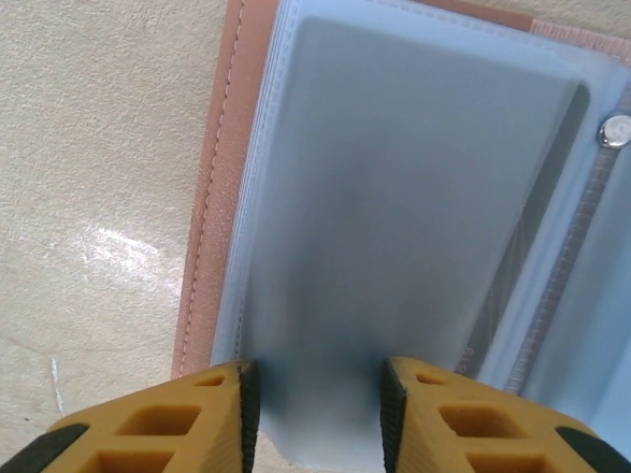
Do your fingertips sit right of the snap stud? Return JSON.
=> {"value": false}
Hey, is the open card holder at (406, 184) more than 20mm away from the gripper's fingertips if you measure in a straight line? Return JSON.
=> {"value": true}
